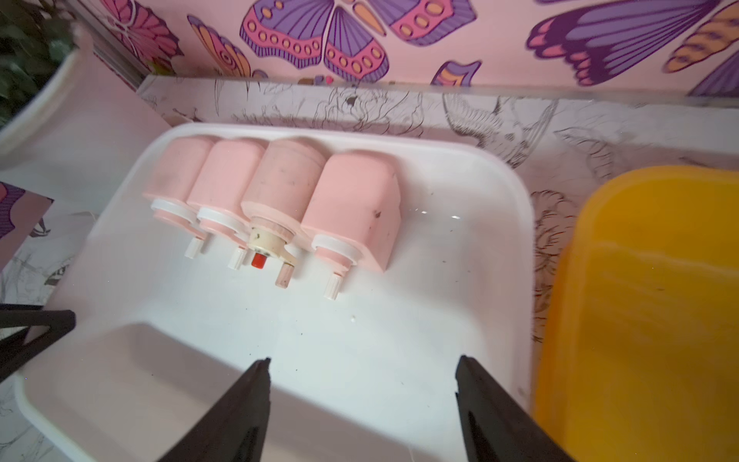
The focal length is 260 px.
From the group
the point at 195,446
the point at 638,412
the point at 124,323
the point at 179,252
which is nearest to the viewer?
the point at 195,446

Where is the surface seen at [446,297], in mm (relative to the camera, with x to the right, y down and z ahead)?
(69, 54, 214)

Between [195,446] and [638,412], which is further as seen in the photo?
[638,412]

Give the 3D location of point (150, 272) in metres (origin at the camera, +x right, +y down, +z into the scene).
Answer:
(-0.216, 0.043, 0.264)

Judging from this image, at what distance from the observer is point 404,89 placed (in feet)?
1.049

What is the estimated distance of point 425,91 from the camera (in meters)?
0.310

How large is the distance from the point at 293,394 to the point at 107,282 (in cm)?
19.5

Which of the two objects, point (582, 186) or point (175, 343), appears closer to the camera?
point (582, 186)

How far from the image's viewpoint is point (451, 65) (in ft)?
0.997

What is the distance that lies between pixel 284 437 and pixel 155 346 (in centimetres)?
15.7

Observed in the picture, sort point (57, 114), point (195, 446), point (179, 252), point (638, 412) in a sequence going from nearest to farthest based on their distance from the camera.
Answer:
point (195, 446) → point (638, 412) → point (57, 114) → point (179, 252)

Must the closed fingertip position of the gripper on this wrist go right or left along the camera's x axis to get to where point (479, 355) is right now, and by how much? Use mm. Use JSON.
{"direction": "right", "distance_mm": 86}

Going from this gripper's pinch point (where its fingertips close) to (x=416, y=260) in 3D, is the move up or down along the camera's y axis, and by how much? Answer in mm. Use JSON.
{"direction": "up", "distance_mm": 23}

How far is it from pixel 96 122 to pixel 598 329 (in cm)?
43.1

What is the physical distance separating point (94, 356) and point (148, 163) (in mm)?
167

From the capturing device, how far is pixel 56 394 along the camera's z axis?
19.1 cm

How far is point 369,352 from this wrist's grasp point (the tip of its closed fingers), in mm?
126

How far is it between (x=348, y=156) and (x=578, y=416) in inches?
8.77

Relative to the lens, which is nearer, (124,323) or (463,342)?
(463,342)

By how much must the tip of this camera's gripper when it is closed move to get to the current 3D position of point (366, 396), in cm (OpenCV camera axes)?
(0.2, 7.2, 10.7)

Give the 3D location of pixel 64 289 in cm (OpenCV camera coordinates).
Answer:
(-25.0, 4.9, 21.7)

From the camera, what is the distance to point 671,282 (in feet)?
0.587

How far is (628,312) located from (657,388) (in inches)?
1.69

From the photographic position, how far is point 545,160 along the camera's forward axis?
240 mm

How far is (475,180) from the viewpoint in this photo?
182 mm

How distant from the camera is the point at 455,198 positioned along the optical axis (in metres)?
0.208

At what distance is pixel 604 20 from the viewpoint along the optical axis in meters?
0.226
